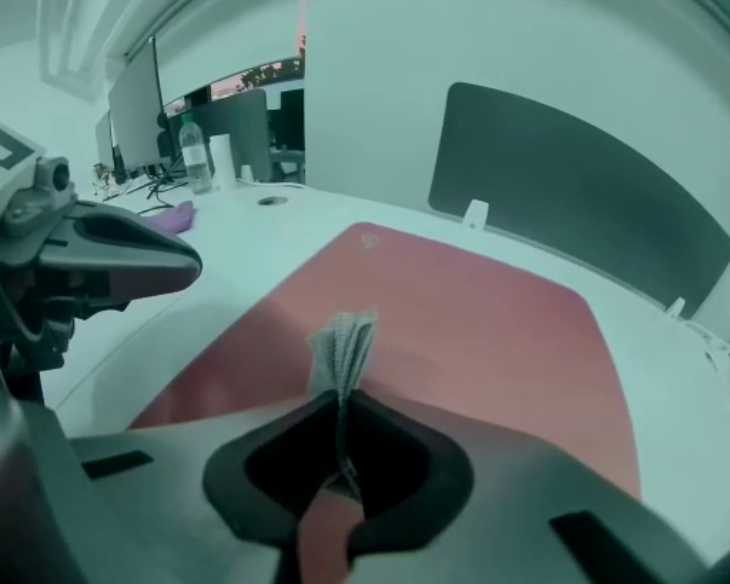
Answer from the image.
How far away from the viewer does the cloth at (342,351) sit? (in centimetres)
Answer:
11.2 cm
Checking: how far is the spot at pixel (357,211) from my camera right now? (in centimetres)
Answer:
40.4 cm
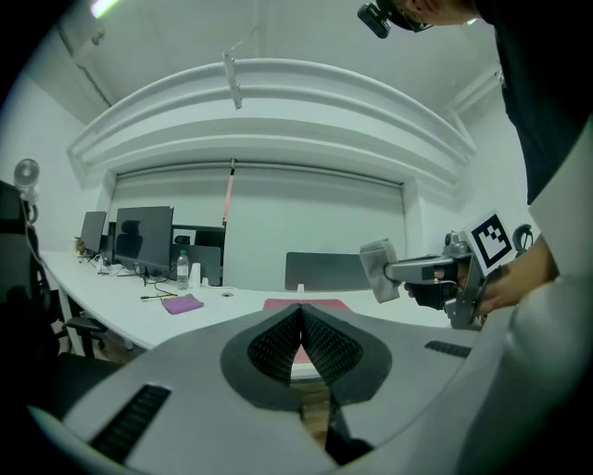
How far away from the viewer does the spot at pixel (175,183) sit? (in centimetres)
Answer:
101.3 cm
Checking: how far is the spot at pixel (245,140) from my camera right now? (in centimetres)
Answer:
93.2 cm
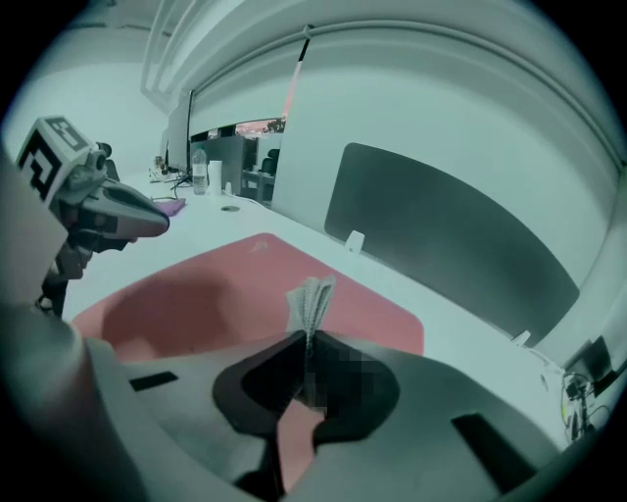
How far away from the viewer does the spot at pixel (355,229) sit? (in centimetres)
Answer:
35.9 cm
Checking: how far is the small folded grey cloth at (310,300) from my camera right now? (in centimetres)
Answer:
11.2 cm
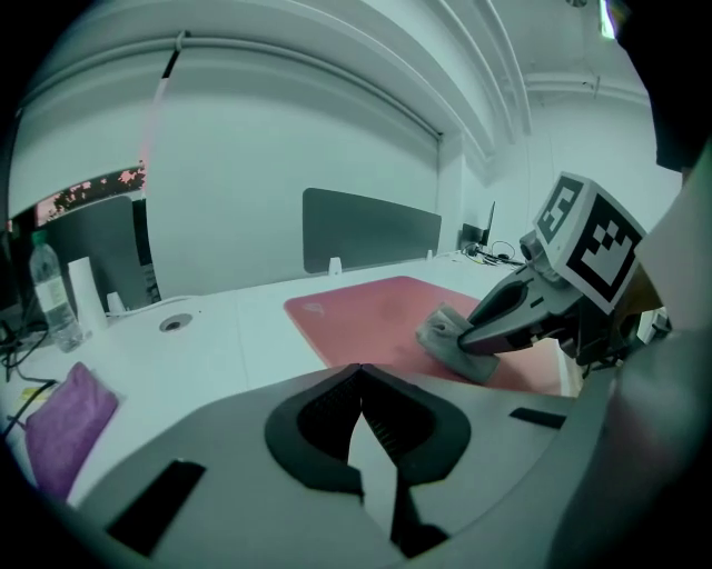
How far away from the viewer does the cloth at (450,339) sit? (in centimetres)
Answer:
16.7 cm
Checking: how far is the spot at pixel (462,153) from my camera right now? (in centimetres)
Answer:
101.2 cm
